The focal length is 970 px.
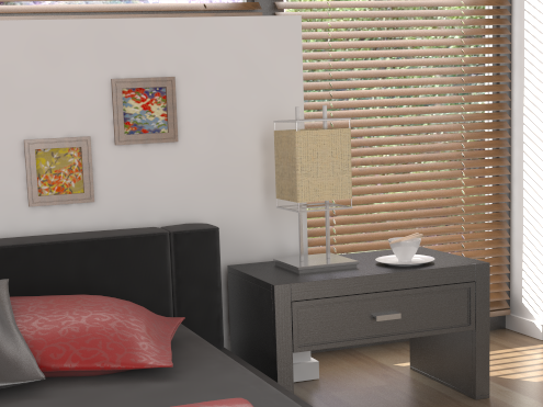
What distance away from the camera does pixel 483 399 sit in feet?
9.87

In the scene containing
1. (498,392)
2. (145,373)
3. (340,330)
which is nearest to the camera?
(145,373)

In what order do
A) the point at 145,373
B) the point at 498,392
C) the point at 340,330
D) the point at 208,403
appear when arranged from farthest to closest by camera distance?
1. the point at 498,392
2. the point at 340,330
3. the point at 145,373
4. the point at 208,403

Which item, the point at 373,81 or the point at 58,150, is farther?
the point at 373,81

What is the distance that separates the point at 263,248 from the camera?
3184mm

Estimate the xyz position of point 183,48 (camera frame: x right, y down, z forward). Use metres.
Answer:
(-0.27, -0.48, 3.03)

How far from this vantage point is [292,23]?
124 inches

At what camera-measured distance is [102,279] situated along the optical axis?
2801mm

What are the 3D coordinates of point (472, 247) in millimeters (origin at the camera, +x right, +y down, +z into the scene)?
(769, 171, 3802)

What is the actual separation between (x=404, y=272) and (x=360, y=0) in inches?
47.0

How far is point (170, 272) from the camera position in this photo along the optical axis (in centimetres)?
288

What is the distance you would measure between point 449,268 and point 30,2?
1585mm

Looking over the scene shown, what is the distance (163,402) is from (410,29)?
211cm

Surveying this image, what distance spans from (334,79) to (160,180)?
0.89m

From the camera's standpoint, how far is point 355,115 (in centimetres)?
357

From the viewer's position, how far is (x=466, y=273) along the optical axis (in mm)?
2956

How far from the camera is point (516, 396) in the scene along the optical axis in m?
3.03

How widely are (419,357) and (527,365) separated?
38cm

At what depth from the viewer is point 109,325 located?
2.30m

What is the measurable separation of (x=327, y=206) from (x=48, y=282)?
0.88 metres

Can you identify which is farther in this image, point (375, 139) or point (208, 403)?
point (375, 139)

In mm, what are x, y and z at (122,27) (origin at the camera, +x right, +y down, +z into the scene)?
(-453, -530, 2956)

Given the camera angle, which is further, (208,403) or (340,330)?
(340,330)
